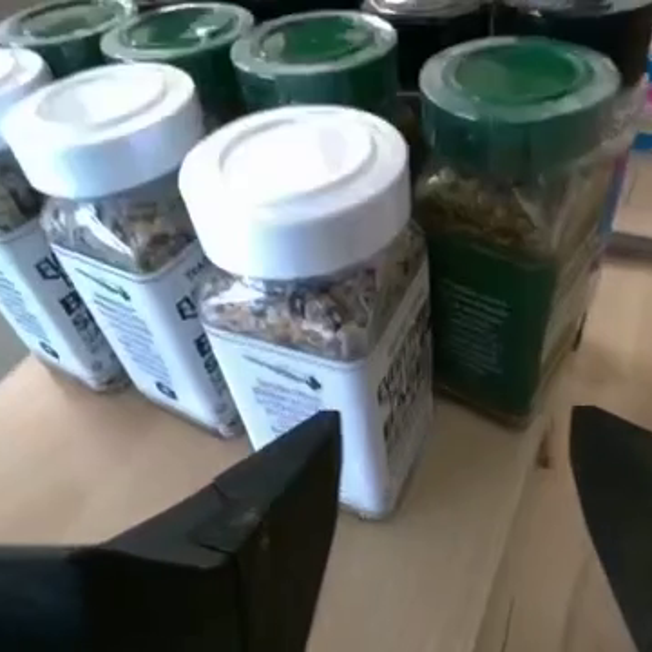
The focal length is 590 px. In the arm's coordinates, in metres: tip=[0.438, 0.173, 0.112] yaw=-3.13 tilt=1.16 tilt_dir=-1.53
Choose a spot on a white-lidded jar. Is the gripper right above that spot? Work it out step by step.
White-lidded jar: at (294, 180)
Spot straight below the gripper: (455, 591)
Error right in the picture: about -0.026 m
Error up in the picture: about 0.032 m
Picture right, in the arm's axes = (cos(yaw), sin(yaw)) = (cos(-3.13), sin(-3.13)) = (-1.000, -0.012)
Picture up, in the arm's axes = (-sin(yaw), cos(yaw)) = (0.012, -1.000)
Move = error right * picture right + error up * picture up = -0.026 * (-1.000, -0.012) + 0.032 * (0.012, -1.000) = (0.026, -0.032) m
Goal = tip + move = (0.438, 0.173) + (0.026, -0.032) = (0.464, 0.141) m
Length of the move = sqrt(0.026^2 + (-0.032)^2) = 0.041 m
Lined up (within 0.02 m)? 0.041 >= 0.02, so no
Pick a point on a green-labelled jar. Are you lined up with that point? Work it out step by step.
Green-labelled jar: at (515, 91)
Spot straight below the gripper: (455, 591)
Error right in the picture: about 0.020 m
Error up in the picture: about 0.063 m
Picture right, in the arm's axes = (cos(yaw), sin(yaw)) = (cos(-3.13), sin(-3.13)) = (-1.000, -0.012)
Picture up, in the arm's axes = (-sin(yaw), cos(yaw)) = (0.012, -1.000)
Move = error right * picture right + error up * picture up = 0.020 * (-1.000, -0.012) + 0.063 * (0.012, -1.000) = (-0.019, -0.063) m
Goal = tip + move = (0.438, 0.173) + (-0.019, -0.063) = (0.419, 0.110) m
Length of the move = sqrt((-0.019)^2 + (-0.063)^2) = 0.066 m
Lined up (within 0.02 m)? 0.066 >= 0.02, so no
